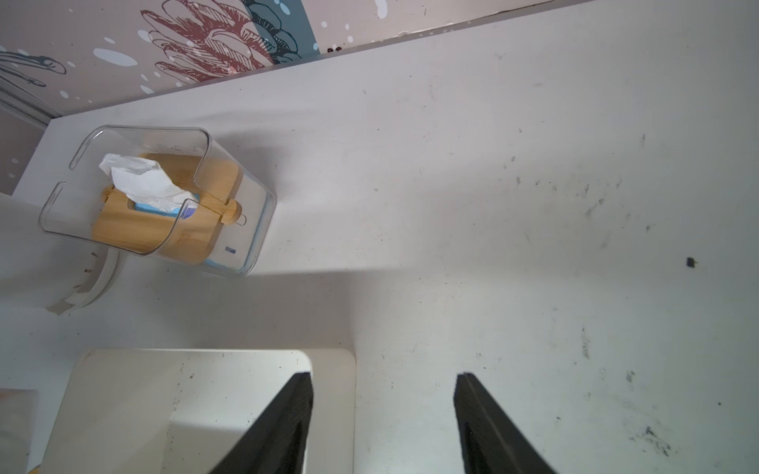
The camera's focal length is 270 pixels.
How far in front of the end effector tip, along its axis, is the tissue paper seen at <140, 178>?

17.2 centimetres.

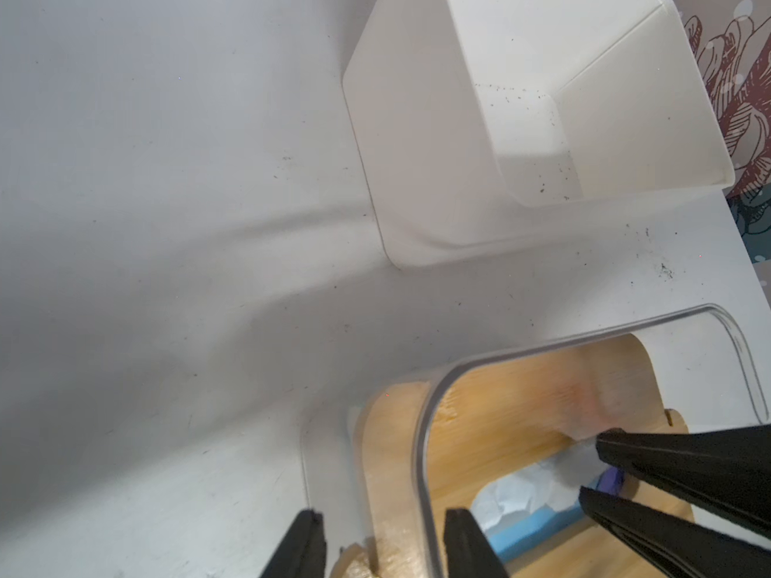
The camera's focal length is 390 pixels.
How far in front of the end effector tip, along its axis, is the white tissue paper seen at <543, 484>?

4.9 centimetres.

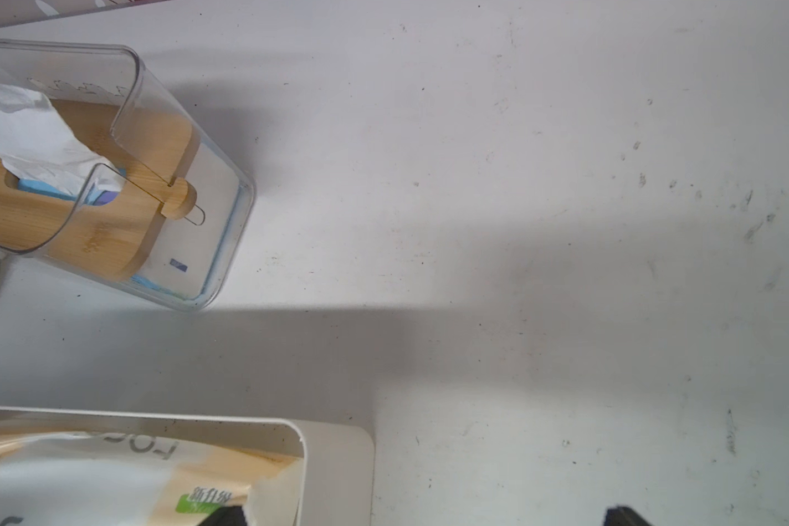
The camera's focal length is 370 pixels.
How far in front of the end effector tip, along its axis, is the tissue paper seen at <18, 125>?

15.3 centimetres.

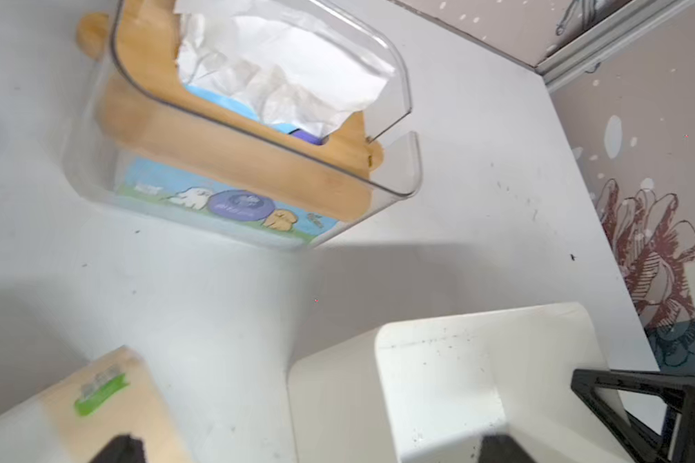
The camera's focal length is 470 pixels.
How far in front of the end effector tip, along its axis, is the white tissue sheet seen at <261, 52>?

19.1 centimetres.

